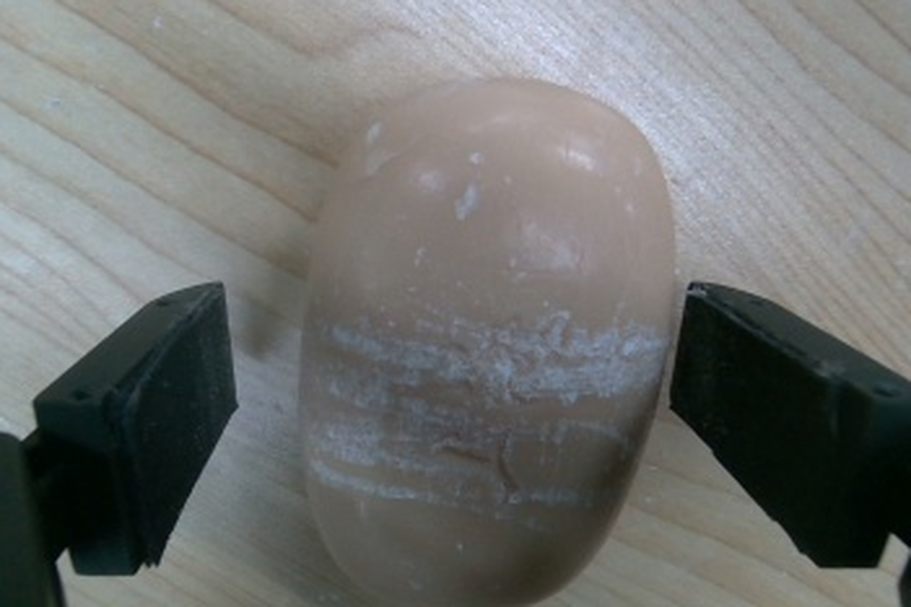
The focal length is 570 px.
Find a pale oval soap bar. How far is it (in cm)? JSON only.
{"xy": [494, 276], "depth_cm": 6.7}
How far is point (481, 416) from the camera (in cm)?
7.2
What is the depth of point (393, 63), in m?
0.091
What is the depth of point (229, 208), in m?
0.098
